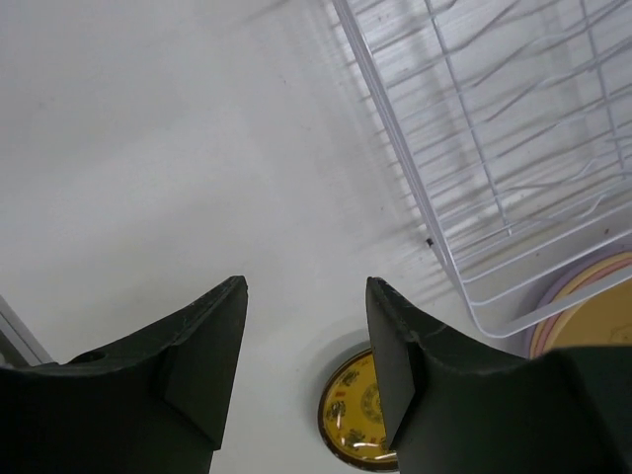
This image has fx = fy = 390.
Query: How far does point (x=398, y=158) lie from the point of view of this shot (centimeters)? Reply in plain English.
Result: The distance between the lens and point (x=398, y=158) is 32.9 cm.
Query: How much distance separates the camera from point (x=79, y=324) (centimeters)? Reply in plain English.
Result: Point (x=79, y=324) has a depth from the camera of 34.8 cm.
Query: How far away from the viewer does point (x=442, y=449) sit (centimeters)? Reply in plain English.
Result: The camera sees point (x=442, y=449) at a depth of 6.6 cm.
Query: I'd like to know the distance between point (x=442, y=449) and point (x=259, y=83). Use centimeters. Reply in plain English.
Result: Taking depth into account, point (x=442, y=449) and point (x=259, y=83) are 29.6 cm apart.
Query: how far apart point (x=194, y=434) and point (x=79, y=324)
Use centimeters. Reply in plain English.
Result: Taking depth into account, point (x=194, y=434) and point (x=79, y=324) are 32.0 cm apart.
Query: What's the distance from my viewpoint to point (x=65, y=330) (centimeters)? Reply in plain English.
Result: The distance from the camera to point (x=65, y=330) comes out to 34.9 cm.
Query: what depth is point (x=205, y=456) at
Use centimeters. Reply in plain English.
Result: The distance from the camera to point (x=205, y=456) comes out to 10.0 cm.
